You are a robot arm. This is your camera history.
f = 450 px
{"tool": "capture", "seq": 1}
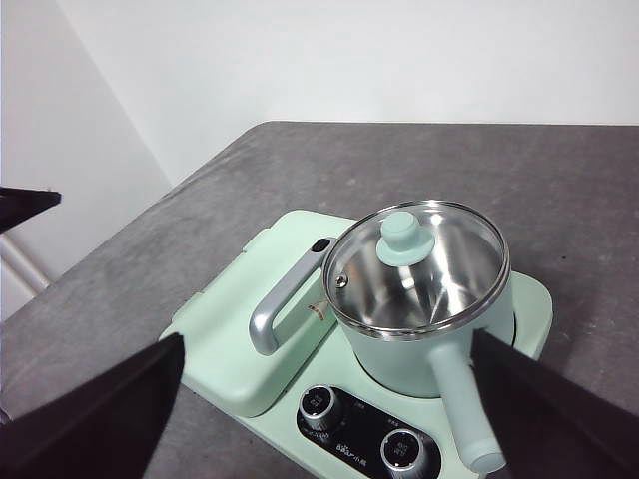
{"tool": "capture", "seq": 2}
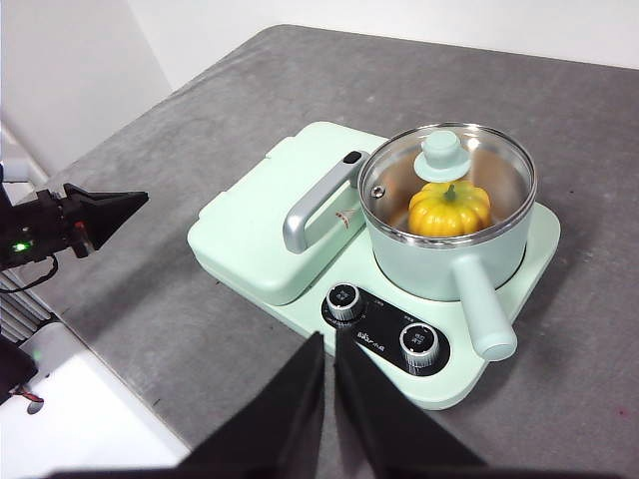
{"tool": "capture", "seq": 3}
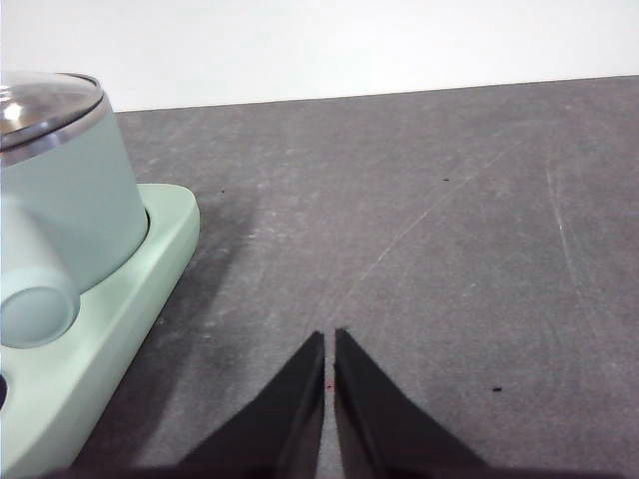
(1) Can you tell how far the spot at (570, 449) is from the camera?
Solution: 21.1 centimeters
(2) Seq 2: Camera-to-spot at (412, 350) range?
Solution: 38.7 centimeters
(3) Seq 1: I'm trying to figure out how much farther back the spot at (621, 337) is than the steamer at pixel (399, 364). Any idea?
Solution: 6.3 centimeters
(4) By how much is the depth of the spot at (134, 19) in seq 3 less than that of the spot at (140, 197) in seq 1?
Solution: 94.6 centimeters
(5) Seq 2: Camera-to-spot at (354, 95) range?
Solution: 80.9 centimeters
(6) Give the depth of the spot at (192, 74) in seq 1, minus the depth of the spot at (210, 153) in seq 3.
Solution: 63.0 centimeters
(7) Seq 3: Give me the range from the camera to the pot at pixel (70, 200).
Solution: 23.4 centimeters
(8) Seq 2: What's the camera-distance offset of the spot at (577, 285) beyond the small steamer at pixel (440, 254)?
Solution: 9.2 centimeters
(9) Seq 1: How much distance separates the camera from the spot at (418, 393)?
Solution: 38.0 centimeters
